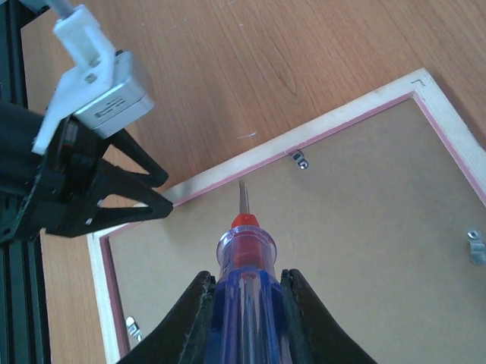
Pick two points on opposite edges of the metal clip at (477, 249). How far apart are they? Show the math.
Real size ≈ 2.4 cm
Endpoints: (474, 229), (480, 265)
Size in the image = sqrt((480 - 474)^2 + (265 - 229)^2) = 36 px
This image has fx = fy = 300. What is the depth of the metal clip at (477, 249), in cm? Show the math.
Distance = focal length * real size / size in the image = 300 * 2.4 / 36 = 20.0 cm
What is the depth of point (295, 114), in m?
0.273
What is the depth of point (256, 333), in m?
0.066
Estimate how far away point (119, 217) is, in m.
0.232
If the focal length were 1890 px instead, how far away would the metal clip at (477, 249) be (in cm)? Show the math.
Distance = focal length * real size / size in the image = 1890 * 2.4 / 36 = 126.0 cm
